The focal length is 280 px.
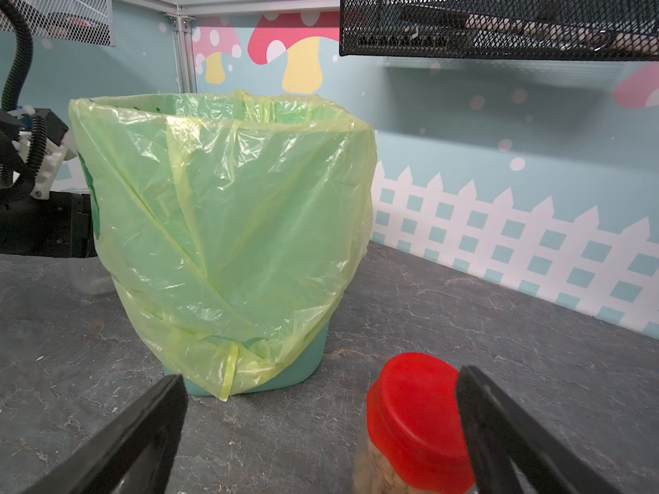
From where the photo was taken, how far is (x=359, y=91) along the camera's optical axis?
22.59 inches

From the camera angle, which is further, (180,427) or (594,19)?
(594,19)

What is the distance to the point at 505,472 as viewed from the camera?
82 millimetres

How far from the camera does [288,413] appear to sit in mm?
290

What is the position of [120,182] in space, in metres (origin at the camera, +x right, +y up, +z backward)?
(-0.131, 0.037, -0.164)

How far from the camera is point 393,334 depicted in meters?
0.40

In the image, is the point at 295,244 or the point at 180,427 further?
the point at 295,244

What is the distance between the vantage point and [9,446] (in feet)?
0.77

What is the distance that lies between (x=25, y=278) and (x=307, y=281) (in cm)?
49.6

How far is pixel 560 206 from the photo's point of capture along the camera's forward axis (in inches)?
19.36

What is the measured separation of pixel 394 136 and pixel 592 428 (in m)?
0.49

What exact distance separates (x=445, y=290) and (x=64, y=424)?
0.53 meters

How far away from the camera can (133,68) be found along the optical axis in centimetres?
62.5

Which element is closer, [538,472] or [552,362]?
[538,472]

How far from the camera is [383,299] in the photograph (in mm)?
464

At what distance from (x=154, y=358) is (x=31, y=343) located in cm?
15.3

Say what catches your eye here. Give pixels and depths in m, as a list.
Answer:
- red lid [414,411]: 0.168 m
- green-bagged bin [226,223]: 0.172 m

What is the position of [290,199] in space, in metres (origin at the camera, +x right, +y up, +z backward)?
(-0.027, 0.030, -0.184)
